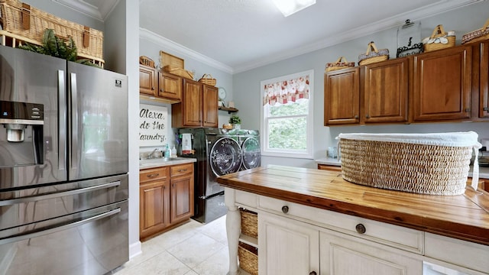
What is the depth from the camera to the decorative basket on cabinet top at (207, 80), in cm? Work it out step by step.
Opposite edges: (198, 79), (216, 84)
Real size across the view ≈ 33.6 cm
Apparent size = √((216 - 198)² + (84 - 79)²) = 19 px
Focal length ≈ 180 px
Depth = focal length × real size / apparent size = 180 × 33.6 / 19 = 318.3 cm
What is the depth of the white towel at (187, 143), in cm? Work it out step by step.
Opposite edges: (186, 133), (187, 154)
Real size across the view ≈ 32.5 cm
Apparent size = √((187 - 186)² + (154 - 133)²) = 21 px
Depth = focal length × real size / apparent size = 180 × 32.5 / 21 = 278.6 cm
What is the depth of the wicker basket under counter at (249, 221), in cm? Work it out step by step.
Opposite edges: (248, 209), (250, 236)
Real size across the view ≈ 19.0 cm
Apparent size = √((250 - 248)² + (236 - 209)²) = 27 px
Depth = focal length × real size / apparent size = 180 × 19.0 / 27 = 126.7 cm
